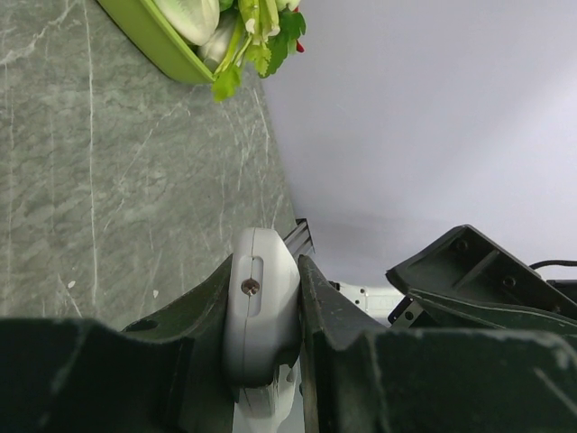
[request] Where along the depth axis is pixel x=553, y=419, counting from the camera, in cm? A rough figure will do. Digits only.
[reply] 3
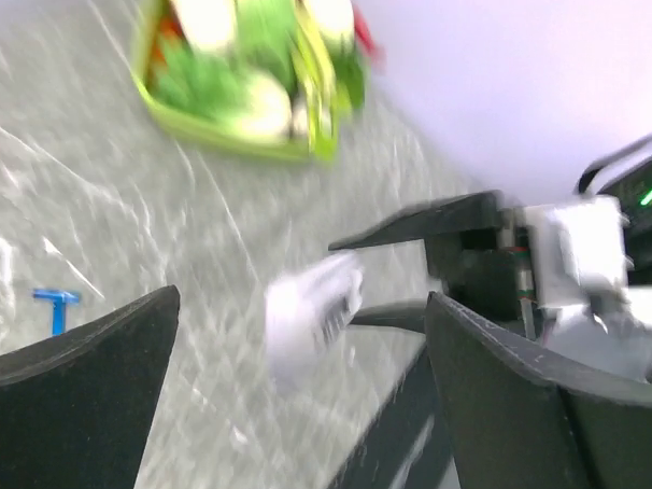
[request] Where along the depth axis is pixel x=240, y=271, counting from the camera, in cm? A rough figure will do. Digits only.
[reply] 55
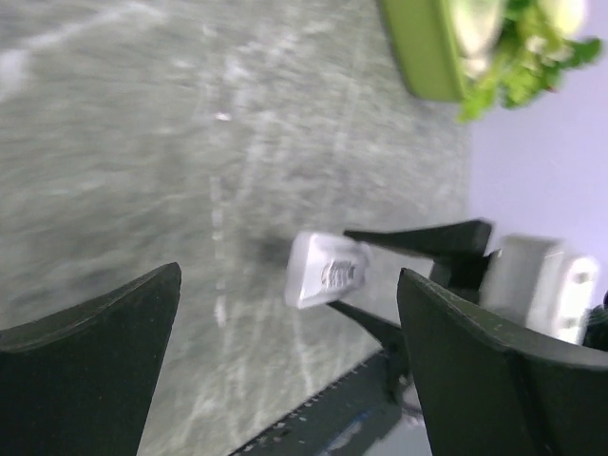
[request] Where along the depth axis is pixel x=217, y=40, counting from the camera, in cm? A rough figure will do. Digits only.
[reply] 25
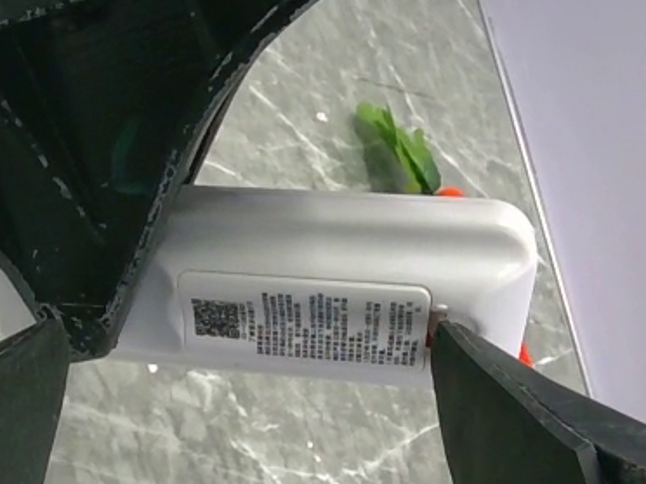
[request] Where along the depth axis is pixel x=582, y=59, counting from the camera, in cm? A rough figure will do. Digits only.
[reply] 72
